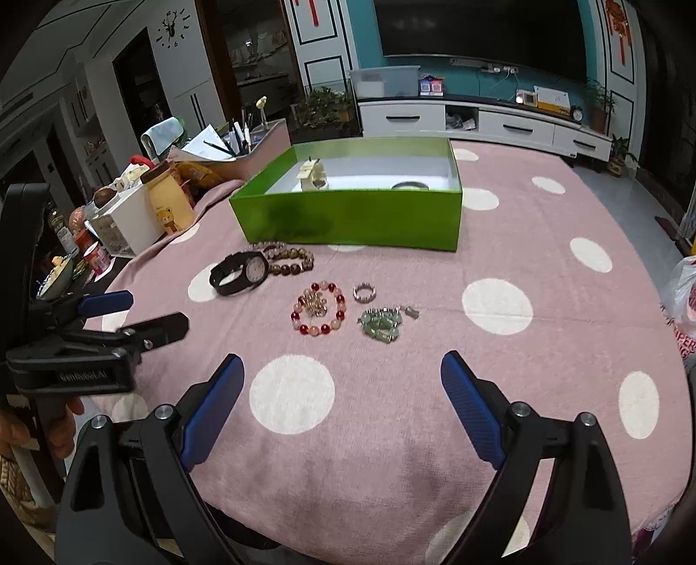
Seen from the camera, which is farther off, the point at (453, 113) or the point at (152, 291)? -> the point at (453, 113)
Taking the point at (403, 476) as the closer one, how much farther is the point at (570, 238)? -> 12.2 centimeters
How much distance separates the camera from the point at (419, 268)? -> 27.0 centimeters
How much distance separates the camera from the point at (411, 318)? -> 22.9 centimeters
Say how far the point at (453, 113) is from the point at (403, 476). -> 203.3 centimeters
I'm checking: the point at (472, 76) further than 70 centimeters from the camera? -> yes
